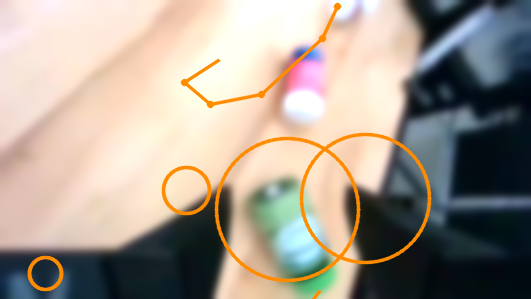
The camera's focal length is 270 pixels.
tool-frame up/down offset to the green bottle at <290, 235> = down by 8.5 centimetres
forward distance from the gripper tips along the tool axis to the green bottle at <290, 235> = 8.8 centimetres
